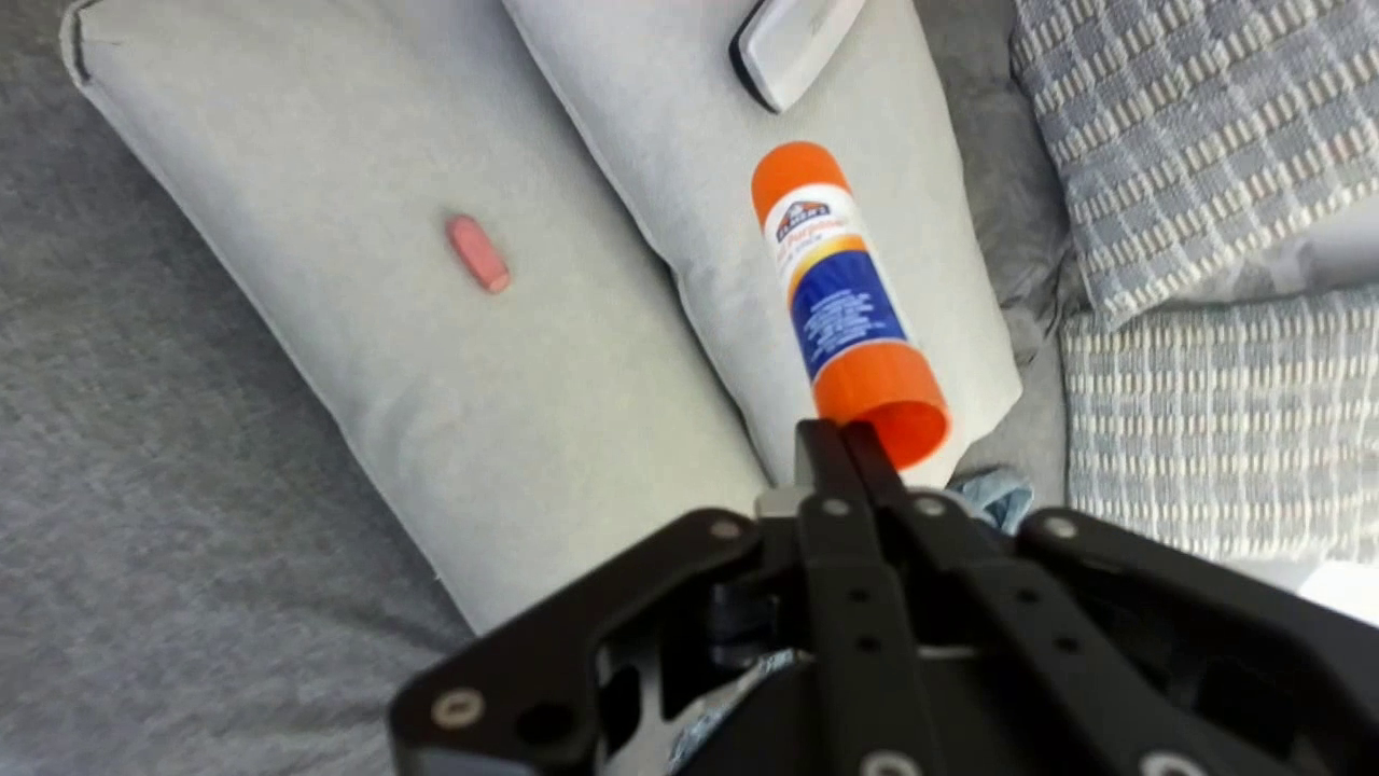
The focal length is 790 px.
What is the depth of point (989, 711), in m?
0.087
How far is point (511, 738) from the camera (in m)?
0.084
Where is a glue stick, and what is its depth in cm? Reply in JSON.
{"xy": [837, 291], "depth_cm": 18.7}
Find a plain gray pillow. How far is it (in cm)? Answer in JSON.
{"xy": [706, 205], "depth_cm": 59.0}
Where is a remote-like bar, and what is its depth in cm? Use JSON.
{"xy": [796, 49], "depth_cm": 53.6}
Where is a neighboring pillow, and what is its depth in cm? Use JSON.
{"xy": [517, 411], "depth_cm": 62.2}
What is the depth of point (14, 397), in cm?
61.7
